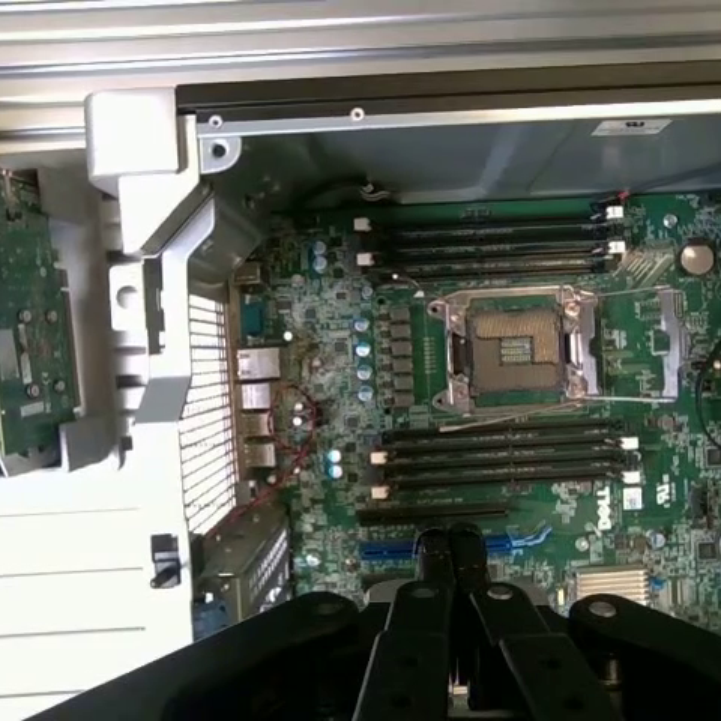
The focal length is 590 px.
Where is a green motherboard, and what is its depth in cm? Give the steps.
Pixel: (588, 473)
Endpoints: (276, 429), (695, 416)
Size in pixels = sqrt((695 - 276)^2 + (429 - 416)^2) = 419 px
Real size: about 25.6 cm
Distance from the camera = focal length * real size / size in pixels = 590 * 25.6 / 419 = 36.0 cm
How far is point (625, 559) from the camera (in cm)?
36.2
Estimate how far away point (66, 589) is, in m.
0.379
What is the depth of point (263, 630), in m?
0.093
